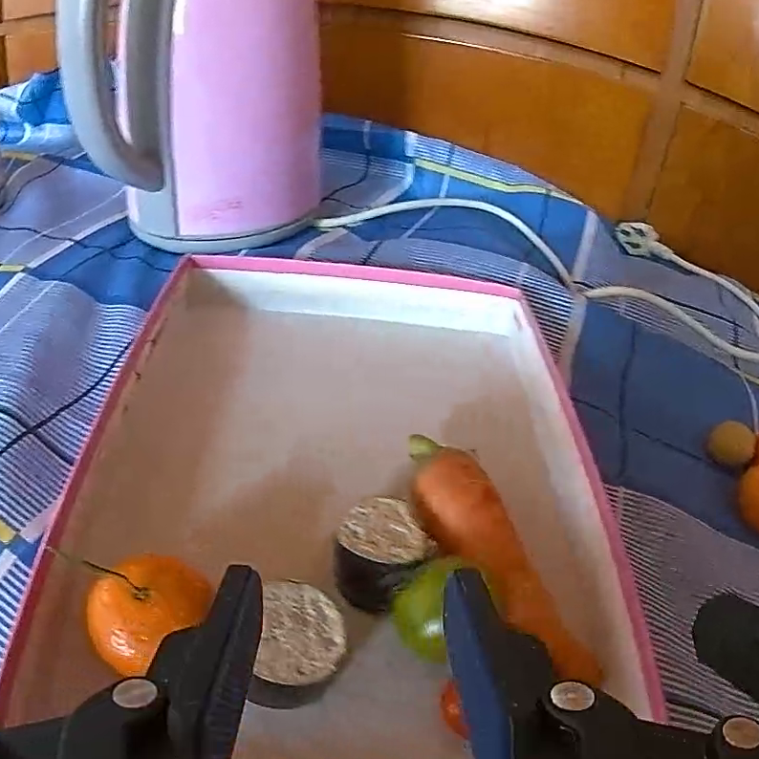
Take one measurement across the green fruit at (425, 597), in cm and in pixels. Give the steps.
Physical size ~ 2.9 cm
Endpoints: (414, 652), (434, 558)
Apparent size = sqrt((434 - 414)**2 + (652 - 558)**2) = 96 px
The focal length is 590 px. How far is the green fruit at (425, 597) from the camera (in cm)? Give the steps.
Depth = focal length * physical size / apparent size = 590 * 2.9 / 96 = 17.8 cm
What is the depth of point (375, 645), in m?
0.18
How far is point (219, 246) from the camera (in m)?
0.36
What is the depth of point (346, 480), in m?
0.23
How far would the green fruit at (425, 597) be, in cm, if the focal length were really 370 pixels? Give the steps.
Depth = focal length * physical size / apparent size = 370 * 2.9 / 96 = 11.2 cm
